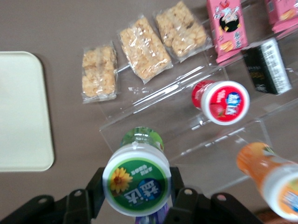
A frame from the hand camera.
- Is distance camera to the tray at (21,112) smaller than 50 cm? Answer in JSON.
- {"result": true}
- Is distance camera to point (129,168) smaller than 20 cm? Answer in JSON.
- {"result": true}
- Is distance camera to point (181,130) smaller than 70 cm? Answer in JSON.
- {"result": true}
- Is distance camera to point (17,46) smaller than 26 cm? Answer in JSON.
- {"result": false}
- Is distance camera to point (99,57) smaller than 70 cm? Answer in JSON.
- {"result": true}
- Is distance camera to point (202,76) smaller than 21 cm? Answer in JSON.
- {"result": false}
